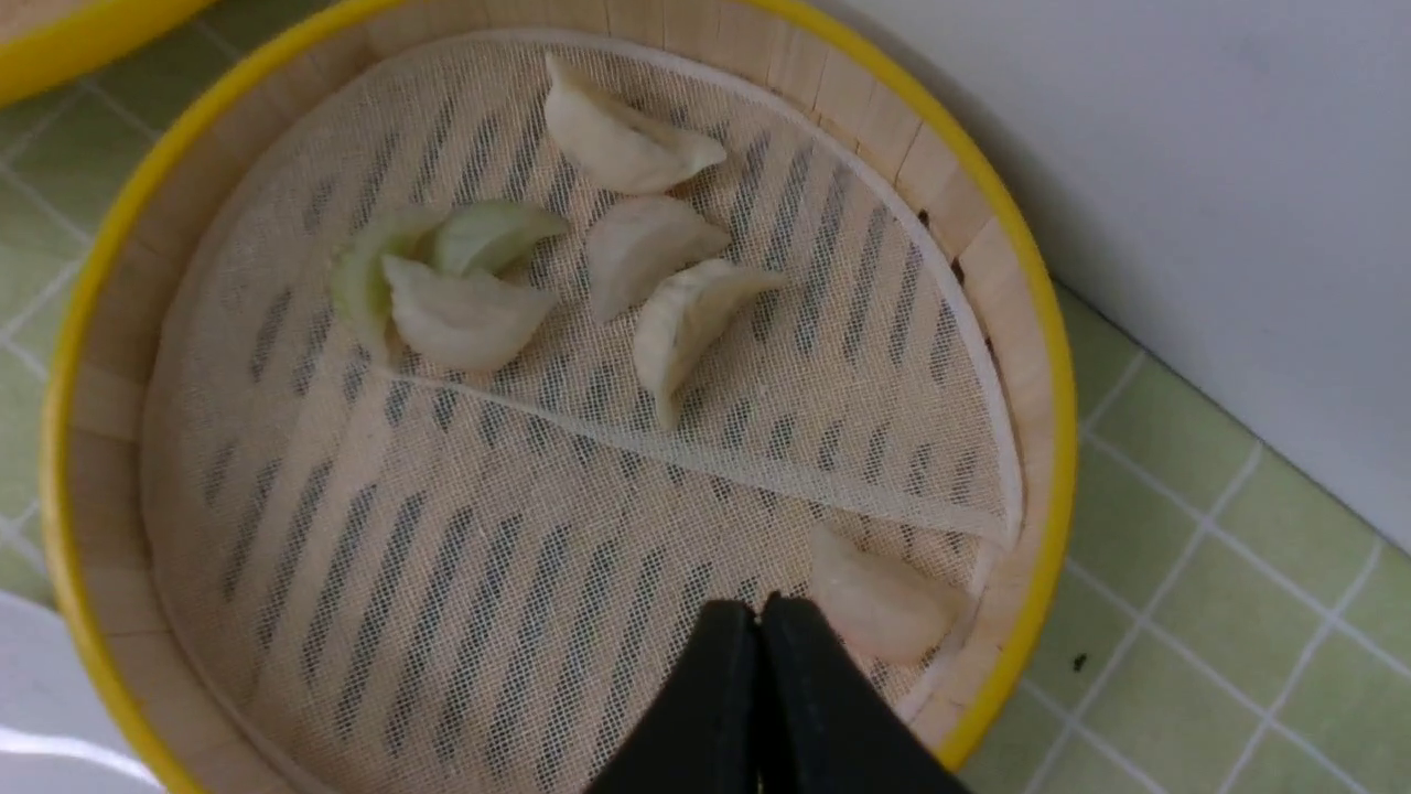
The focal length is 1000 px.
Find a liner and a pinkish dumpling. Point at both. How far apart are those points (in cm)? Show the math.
Liner: at (706, 463), depth ≈ 28.4 cm
Pinkish dumpling: at (882, 600), depth ≈ 27.3 cm
Gap in the image plane ≈ 6.1 cm
Depth gap = 28.4 − 27.3 = 1.1 cm
Straight-line distance = √(gap in the image plane² + depth gap²) = √(6.1² + 1.1²) = 6.2 cm
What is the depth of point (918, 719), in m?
0.265
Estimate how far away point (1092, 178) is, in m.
0.297
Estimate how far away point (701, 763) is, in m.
0.080
